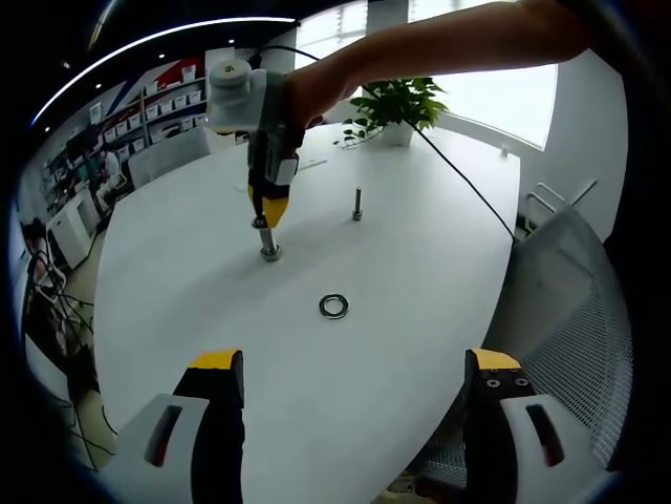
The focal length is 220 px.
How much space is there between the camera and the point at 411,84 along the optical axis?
2.218 ft

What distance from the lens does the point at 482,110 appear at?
1603 mm

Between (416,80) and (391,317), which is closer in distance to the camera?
(391,317)

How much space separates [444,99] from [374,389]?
2.650 m

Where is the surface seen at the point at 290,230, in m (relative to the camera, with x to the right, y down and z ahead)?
(-0.095, -0.045, 0.364)

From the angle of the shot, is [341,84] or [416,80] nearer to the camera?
[341,84]

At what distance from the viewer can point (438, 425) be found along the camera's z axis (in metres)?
0.150

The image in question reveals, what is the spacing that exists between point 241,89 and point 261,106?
1.08 inches

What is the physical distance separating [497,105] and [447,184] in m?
2.016

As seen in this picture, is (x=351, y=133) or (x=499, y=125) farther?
(x=499, y=125)

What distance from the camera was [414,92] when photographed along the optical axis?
697mm

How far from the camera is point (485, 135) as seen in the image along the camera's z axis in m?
1.715

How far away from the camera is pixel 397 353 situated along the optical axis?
0.210 meters

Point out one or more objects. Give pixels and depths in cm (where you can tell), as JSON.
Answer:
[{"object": "small bolt", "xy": [358, 204], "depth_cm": 37.6}, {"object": "mesh chair", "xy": [567, 315]}, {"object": "large upright bolt", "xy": [271, 249], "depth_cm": 30.1}]

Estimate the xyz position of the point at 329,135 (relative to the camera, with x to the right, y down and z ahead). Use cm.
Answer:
(-8.8, -59.8, 98.2)

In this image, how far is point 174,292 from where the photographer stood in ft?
0.821

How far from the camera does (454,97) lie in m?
1.710

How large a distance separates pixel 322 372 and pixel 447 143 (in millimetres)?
1290
